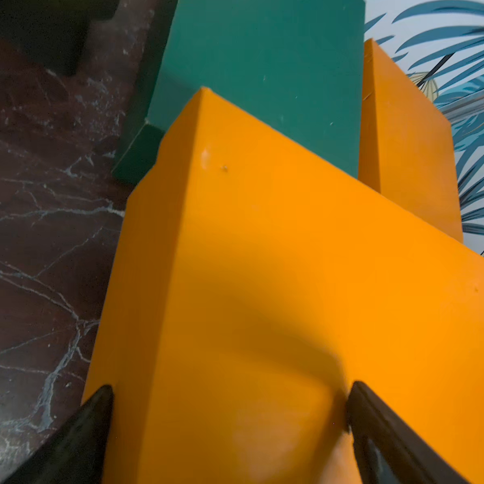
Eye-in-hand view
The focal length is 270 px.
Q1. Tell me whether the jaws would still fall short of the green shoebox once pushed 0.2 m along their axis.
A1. Yep

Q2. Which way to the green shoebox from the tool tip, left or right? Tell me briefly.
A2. Right, I think.

